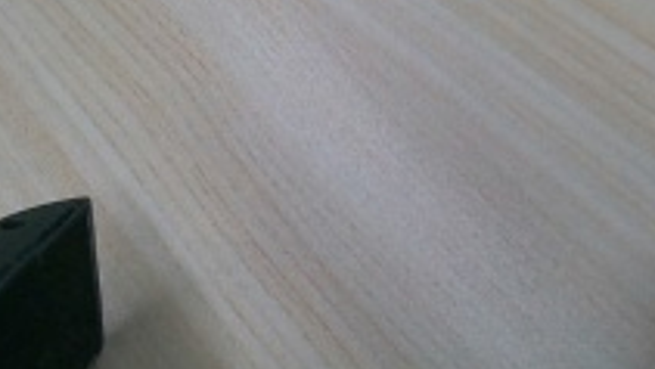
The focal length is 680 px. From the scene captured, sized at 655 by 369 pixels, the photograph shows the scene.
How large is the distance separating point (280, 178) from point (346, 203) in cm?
1.2

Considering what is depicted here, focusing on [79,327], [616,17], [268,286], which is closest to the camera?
[79,327]

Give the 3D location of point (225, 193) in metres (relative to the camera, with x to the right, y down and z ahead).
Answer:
(-0.016, 0.001, 0.110)

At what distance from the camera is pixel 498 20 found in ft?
0.410

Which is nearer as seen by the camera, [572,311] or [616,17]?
[572,311]

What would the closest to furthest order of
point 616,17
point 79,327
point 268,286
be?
point 79,327
point 268,286
point 616,17

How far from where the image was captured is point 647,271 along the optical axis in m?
0.102

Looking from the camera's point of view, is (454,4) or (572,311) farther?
(454,4)

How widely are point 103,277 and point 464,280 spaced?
0.180 ft

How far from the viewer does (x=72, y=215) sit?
7.9 cm

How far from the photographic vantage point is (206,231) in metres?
0.107

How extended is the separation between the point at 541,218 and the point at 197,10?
0.073m

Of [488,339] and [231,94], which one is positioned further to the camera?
[231,94]

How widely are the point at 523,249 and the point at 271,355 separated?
0.136ft

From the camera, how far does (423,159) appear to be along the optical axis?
11.2cm

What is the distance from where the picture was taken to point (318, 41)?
0.123m

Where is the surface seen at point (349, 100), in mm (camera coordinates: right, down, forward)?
(4, -15, 117)

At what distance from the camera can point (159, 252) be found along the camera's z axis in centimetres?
10.5

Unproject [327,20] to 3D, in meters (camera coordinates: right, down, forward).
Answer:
(0.000, -0.031, 0.126)

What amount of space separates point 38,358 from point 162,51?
6.6 centimetres

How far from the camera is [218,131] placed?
11.5 centimetres

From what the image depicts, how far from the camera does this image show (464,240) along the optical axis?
4.14 inches
